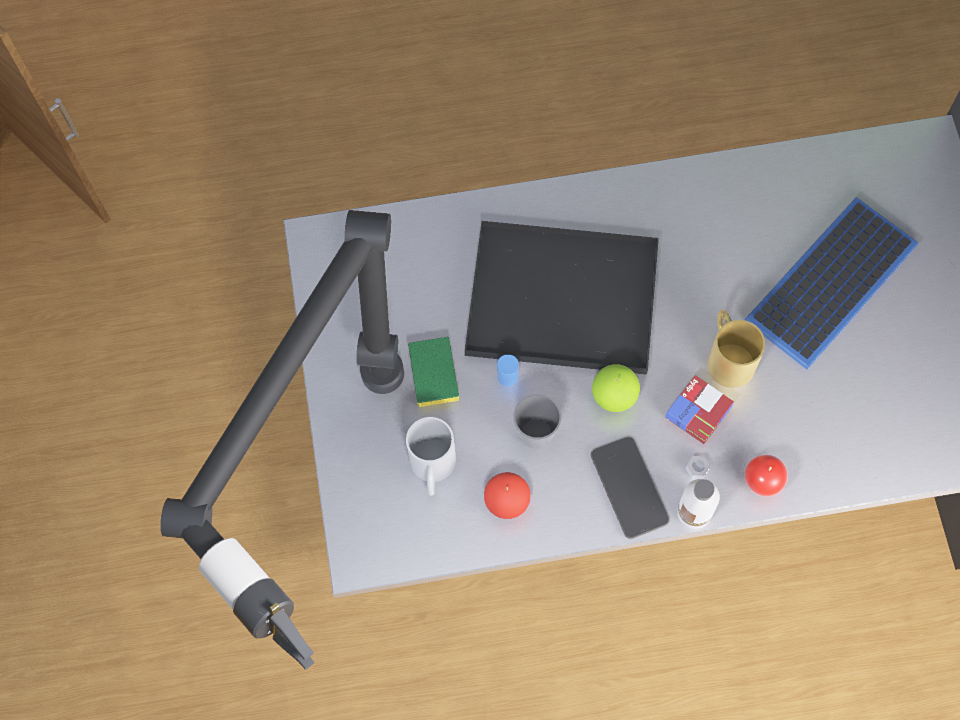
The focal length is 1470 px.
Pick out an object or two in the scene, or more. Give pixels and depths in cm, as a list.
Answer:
- sponge (433, 371): 238.4 cm
- mug (431, 450): 235.7 cm

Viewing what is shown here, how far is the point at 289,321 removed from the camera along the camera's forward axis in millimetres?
3147

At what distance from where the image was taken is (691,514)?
2242mm

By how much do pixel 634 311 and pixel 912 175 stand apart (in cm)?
54.7

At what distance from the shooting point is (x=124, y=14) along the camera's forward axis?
3438 millimetres

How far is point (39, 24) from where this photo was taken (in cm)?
343.3

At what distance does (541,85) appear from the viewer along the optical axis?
131.80 inches

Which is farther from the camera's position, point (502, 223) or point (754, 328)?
point (502, 223)

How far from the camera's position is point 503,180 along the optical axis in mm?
3261

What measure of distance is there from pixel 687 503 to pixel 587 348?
1.092ft

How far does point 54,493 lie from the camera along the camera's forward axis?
3016 millimetres

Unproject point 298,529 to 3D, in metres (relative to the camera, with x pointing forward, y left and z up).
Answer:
(2.979, 0.367, -0.343)

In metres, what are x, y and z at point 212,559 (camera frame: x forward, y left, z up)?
(1.956, 0.355, -0.265)

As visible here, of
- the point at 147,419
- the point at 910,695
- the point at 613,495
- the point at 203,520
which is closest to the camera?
the point at 203,520

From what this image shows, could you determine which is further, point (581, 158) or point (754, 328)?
point (581, 158)

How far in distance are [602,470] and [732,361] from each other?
28.6 centimetres

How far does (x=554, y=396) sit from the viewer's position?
2.391 metres

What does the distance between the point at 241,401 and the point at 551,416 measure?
3.160 ft
